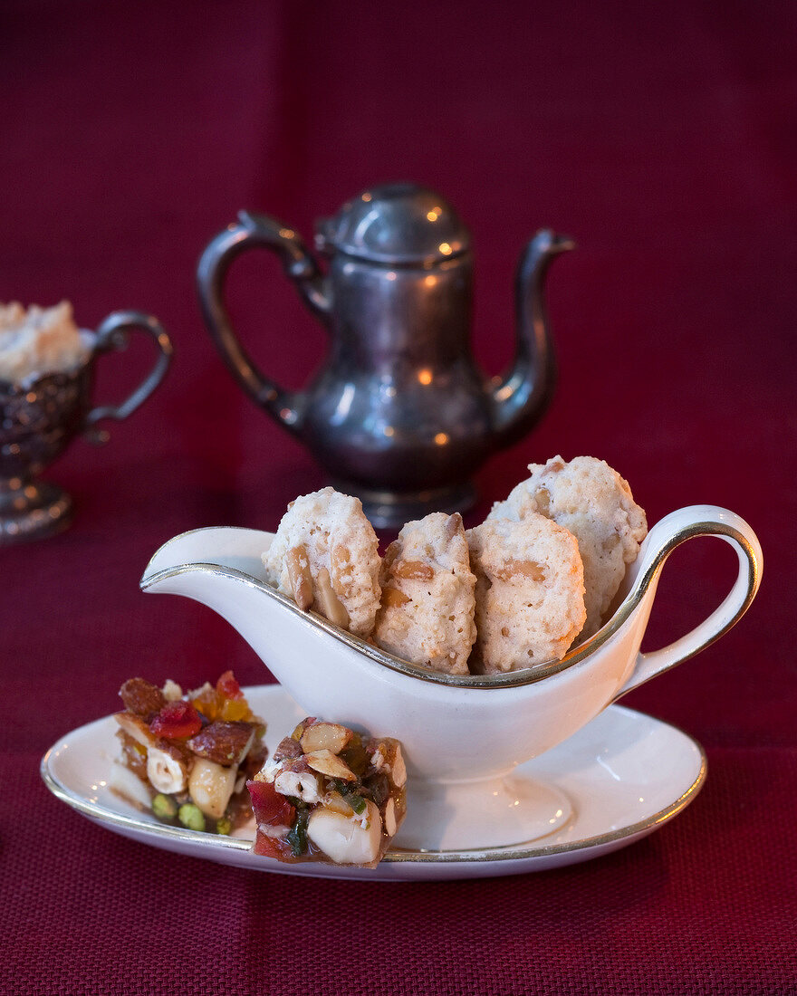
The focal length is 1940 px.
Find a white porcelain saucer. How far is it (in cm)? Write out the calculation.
Pixel: (589, 775)
Opposite edges: (56, 795), (698, 790)
Size in pixels = √((698 − 56)² + (795 − 790)²) = 642 px
Actual size ≈ 21.6 cm
Depth = focal length × actual size / size in pixels = 1940 × 21.6 / 642 = 65.3 cm
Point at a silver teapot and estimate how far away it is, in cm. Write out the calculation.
Pixel: (395, 348)
Opposite edges: (248, 213), (472, 503)
Size in pixels = √((472 − 248)² + (503 − 213)²) = 366 px
Actual size ≈ 17.4 cm
Depth = focal length × actual size / size in pixels = 1940 × 17.4 / 366 = 92.2 cm
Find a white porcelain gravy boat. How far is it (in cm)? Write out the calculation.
Pixel: (455, 709)
Opposite edges: (146, 589), (714, 639)
Size in pixels = √((714 − 146)² + (639 − 589)²) = 570 px
Actual size ≈ 18.4 cm
Depth = focal length × actual size / size in pixels = 1940 × 18.4 / 570 = 62.6 cm
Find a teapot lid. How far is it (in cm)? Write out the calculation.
Pixel: (396, 227)
Opposite edges: (316, 227), (467, 231)
Size in pixels = √((467 − 316)² + (231 − 227)²) = 151 px
Actual size ≈ 7.0 cm
Depth = focal length × actual size / size in pixels = 1940 × 7.0 / 151 = 89.9 cm
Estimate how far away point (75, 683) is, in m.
0.788
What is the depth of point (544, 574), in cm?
61.2
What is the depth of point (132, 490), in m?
0.982
